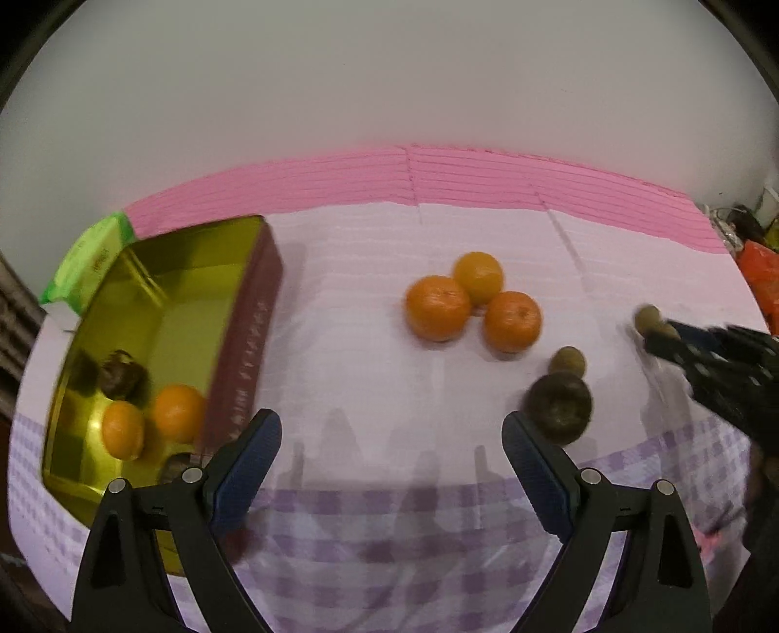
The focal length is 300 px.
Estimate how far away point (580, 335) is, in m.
0.214
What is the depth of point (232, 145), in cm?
33.7
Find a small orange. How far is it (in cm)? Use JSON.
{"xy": [436, 302], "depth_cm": 19.1}
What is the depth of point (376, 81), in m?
0.286
